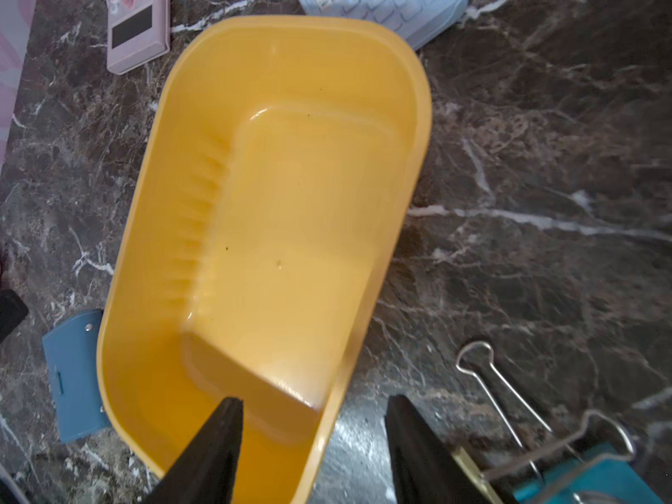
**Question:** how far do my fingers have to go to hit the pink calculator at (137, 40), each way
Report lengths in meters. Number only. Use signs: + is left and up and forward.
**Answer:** (0.170, 0.137, 0.266)

